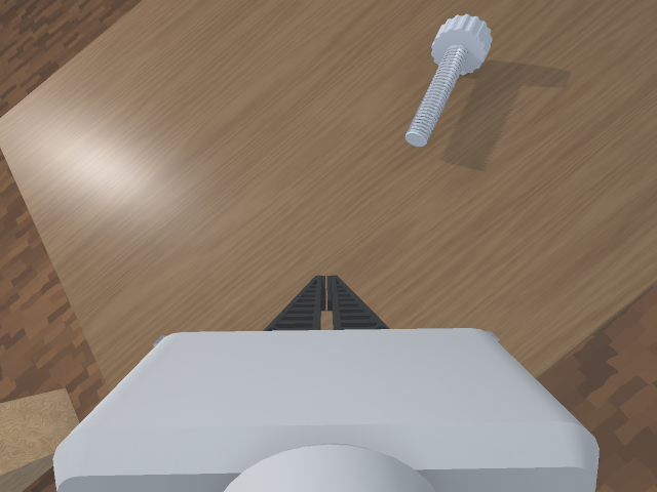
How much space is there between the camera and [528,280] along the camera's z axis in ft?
0.772

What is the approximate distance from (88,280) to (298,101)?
292 mm

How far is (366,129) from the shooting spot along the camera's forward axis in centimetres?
29.1

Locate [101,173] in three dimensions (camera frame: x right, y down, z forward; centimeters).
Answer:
(-26.4, -8.4, 34.2)

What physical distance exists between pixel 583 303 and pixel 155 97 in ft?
1.558

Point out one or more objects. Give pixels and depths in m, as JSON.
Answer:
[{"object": "bolt", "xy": [458, 50], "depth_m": 0.255}]

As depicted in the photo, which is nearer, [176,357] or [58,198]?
[176,357]

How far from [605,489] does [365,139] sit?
1228mm

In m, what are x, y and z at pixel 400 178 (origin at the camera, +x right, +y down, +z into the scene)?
(0.067, -0.062, 0.273)

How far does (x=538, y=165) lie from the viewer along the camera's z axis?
0.253 metres

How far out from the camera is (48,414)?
111.0 centimetres

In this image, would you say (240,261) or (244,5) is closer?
(240,261)

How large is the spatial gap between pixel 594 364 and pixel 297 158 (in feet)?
3.750

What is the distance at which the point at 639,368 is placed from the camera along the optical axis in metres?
0.887

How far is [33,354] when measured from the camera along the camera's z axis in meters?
1.293

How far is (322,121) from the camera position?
0.302 metres

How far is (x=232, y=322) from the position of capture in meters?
0.273

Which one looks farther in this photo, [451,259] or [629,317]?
[629,317]
